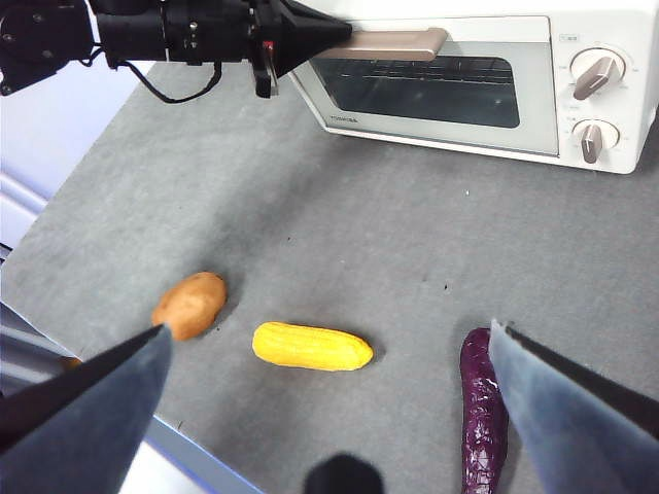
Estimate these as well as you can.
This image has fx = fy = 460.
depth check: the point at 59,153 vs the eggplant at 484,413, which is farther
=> the point at 59,153
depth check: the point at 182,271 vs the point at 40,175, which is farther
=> the point at 40,175
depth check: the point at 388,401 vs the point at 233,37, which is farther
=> the point at 388,401
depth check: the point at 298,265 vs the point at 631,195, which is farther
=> the point at 298,265
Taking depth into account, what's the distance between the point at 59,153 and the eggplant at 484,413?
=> roughly 151.9 cm
